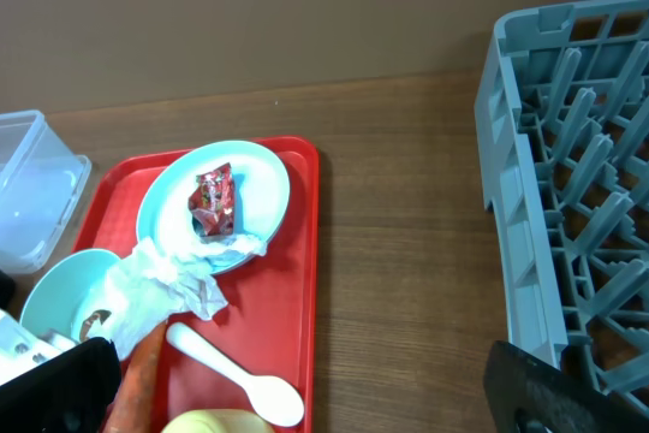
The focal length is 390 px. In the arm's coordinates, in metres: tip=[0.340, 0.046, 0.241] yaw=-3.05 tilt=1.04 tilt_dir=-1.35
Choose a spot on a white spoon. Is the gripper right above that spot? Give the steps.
White spoon: pixel (273, 396)
Going straight down, the gripper lands: below the picture
Offset right in the picture ≈ -0.074 m
Offset up in the picture ≈ 0.032 m
Picture right, in the arm's axes = (cos(yaw), sin(yaw)) = (cos(-3.05), sin(-3.05)) = (-0.996, -0.091)
Picture up, in the arm's axes = (-sin(yaw), cos(yaw)) = (0.091, -0.996)
Move = offset right * picture right + offset up * picture up = -0.074 * (-0.996, -0.091) + 0.032 * (0.091, -0.996) = (0.077, -0.025) m
New position = tip + move = (0.340, 0.046) + (0.077, -0.025) = (0.417, 0.021) m
Distance to move = sqrt(0.077^2 + (-0.025)^2) = 0.081 m
Lined up (within 0.02 m)? 0.081 >= 0.02, so no
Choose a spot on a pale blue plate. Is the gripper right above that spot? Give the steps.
Pale blue plate: pixel (260, 175)
Going straight down, the gripper lands: below the picture
Offset right in the picture ≈ -0.100 m
Offset up in the picture ≈ 0.273 m
Picture right, in the arm's axes = (cos(yaw), sin(yaw)) = (cos(-3.05), sin(-3.05)) = (-0.996, -0.091)
Picture up, in the arm's axes = (-sin(yaw), cos(yaw)) = (0.091, -0.996)
Move = offset right * picture right + offset up * picture up = -0.100 * (-0.996, -0.091) + 0.273 * (0.091, -0.996) = (0.124, -0.263) m
New position = tip + move = (0.340, 0.046) + (0.124, -0.263) = (0.464, -0.217) m
Distance to move = sqrt(0.124^2 + (-0.263)^2) = 0.291 m
Lined up (within 0.02 m)? 0.291 >= 0.02, so no
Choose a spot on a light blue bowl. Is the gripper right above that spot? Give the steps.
Light blue bowl: pixel (63, 289)
Going straight down, the gripper lands: below the picture
Offset right in the picture ≈ -0.311 m
Offset up in the picture ≈ 0.143 m
Picture right, in the arm's axes = (cos(yaw), sin(yaw)) = (cos(-3.05), sin(-3.05)) = (-0.996, -0.091)
Picture up, in the arm's axes = (-sin(yaw), cos(yaw)) = (0.091, -0.996)
Move = offset right * picture right + offset up * picture up = -0.311 * (-0.996, -0.091) + 0.143 * (0.091, -0.996) = (0.323, -0.114) m
New position = tip + move = (0.340, 0.046) + (0.323, -0.114) = (0.663, -0.068) m
Distance to move = sqrt(0.323^2 + (-0.114)^2) = 0.343 m
Lined up (within 0.02 m)? 0.343 >= 0.02, so no
